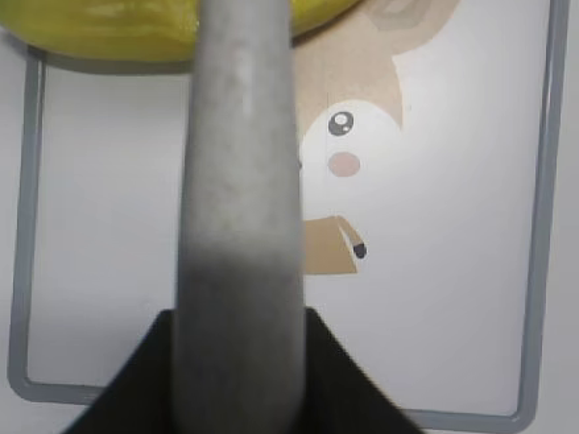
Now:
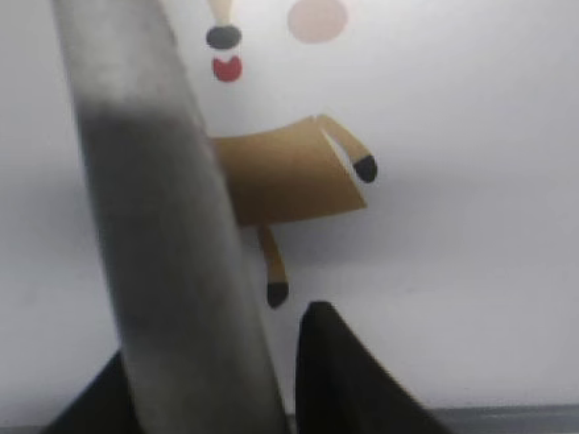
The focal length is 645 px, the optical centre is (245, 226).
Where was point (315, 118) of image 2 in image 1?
[335, 217]
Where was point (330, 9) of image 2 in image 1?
[351, 161]
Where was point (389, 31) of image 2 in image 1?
[381, 177]
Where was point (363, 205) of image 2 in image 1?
[355, 271]
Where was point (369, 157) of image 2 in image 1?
[362, 244]
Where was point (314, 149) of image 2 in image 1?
[332, 235]
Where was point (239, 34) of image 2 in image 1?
[301, 165]
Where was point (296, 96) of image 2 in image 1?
[326, 203]
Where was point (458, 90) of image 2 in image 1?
[414, 214]
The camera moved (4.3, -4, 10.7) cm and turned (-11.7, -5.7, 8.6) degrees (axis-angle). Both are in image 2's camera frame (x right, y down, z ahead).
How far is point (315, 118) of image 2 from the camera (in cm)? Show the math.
In image 1: (335, 217)
Lens distortion: small
Without the rotation = (335, 217) rotated by (11.7, 5.7, -8.6) degrees = (392, 63)
Parallax in x = 392 − 315 = 77 px
Pixels from centre = 392 − 245 = 147 px
Depth = (focal length × move right − pixels from centre × move ahead) ÷ parallax = (645 × 4.3 − 147 × 10.7) ÷ 77 = (2773.5 − 1572.9) ÷ 77 = 1200.6 ÷ 77 = 15.6 cm
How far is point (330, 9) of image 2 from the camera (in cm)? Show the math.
In image 1: (351, 161)
Lens distortion: small
Without the rotation = (351, 161) rotated by (11.7, 5.7, -8.6) degrees = (403, -1)
Parallax in x = 403 − 330 = 73 px
Pixels from centre = 403 − 245 = 158 px
Depth = (focal length × move right − pixels from centre × move ahead) ÷ parallax = (645 × 4.3 − 158 × 10.7) ÷ 73 = (2773.5 − 1690.6) ÷ 73 = 1082.9 ÷ 73 = 14.8 cm
